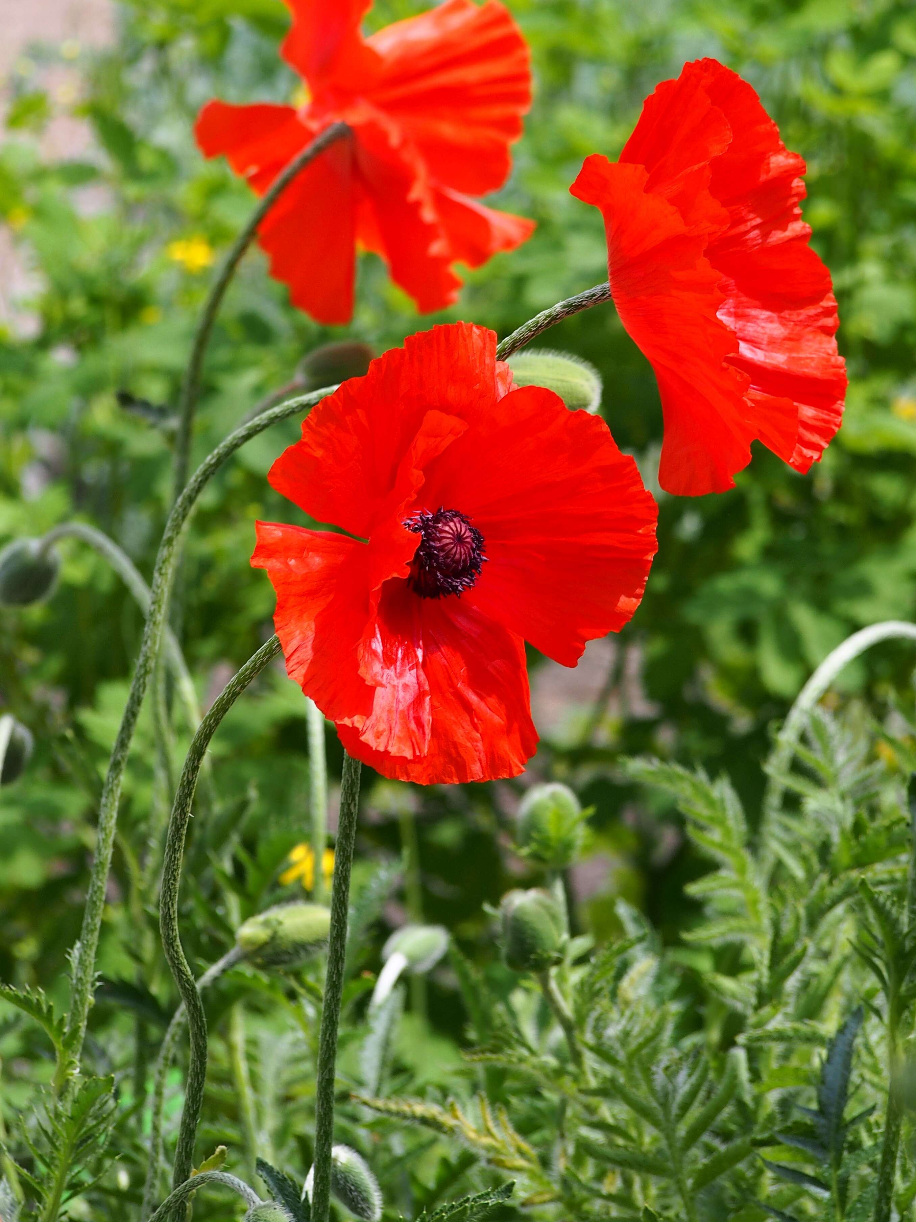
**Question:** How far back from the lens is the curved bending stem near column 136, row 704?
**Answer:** The z-distance from the camera to the curved bending stem near column 136, row 704 is 59 cm.

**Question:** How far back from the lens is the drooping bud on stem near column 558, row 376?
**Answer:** The z-distance from the camera to the drooping bud on stem near column 558, row 376 is 59 cm.

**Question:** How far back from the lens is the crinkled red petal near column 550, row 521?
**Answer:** The z-distance from the camera to the crinkled red petal near column 550, row 521 is 55 cm.

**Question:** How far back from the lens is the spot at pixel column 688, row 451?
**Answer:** The z-distance from the camera to the spot at pixel column 688, row 451 is 56 cm.

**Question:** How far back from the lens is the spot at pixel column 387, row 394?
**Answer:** The z-distance from the camera to the spot at pixel column 387, row 394 is 52 cm.

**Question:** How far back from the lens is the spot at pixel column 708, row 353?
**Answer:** The z-distance from the camera to the spot at pixel column 708, row 353 is 53 cm.

